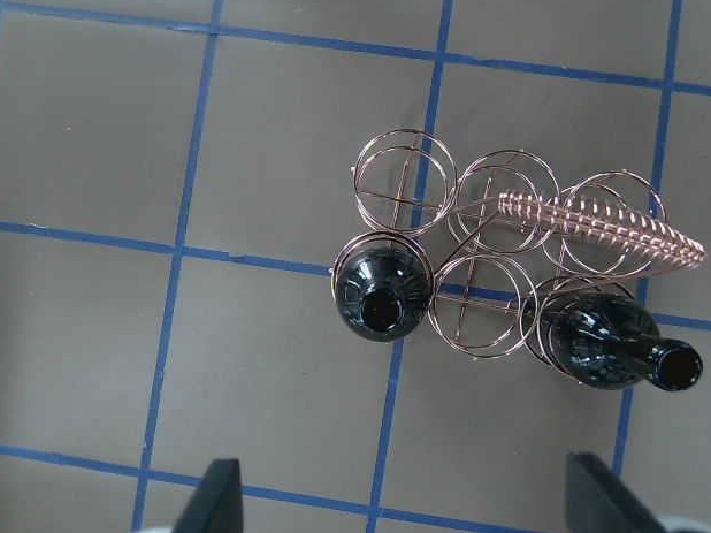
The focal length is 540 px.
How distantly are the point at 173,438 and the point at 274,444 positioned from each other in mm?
108

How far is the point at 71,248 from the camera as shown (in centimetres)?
57.5

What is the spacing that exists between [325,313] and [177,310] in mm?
156

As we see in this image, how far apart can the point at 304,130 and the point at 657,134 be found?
0.37 meters

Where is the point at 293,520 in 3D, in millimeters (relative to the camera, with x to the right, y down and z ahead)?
(-64, 265, 557)

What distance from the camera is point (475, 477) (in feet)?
1.80

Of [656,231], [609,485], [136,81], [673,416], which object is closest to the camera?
[609,485]

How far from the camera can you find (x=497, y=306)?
21.57 inches

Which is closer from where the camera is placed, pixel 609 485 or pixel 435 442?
pixel 609 485

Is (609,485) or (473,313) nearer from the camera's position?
(609,485)

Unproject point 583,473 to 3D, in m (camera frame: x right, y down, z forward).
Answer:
(0.057, 0.052, 0.132)

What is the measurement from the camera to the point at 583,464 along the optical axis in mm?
134

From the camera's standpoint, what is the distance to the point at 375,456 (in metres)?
0.55

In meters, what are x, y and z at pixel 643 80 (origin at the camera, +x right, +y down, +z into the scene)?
(0.298, -0.193, 0.551)

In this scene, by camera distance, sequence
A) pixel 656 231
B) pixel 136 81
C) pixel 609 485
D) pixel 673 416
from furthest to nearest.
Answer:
1. pixel 136 81
2. pixel 673 416
3. pixel 656 231
4. pixel 609 485

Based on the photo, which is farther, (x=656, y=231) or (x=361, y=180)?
(x=361, y=180)

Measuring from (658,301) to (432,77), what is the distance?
1.079 ft

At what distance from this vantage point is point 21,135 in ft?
1.91

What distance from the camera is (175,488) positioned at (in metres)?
0.56

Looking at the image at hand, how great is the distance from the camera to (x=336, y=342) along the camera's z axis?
1.836 feet

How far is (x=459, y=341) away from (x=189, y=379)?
0.29 meters

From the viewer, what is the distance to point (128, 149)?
57.5cm

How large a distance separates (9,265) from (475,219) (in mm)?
501
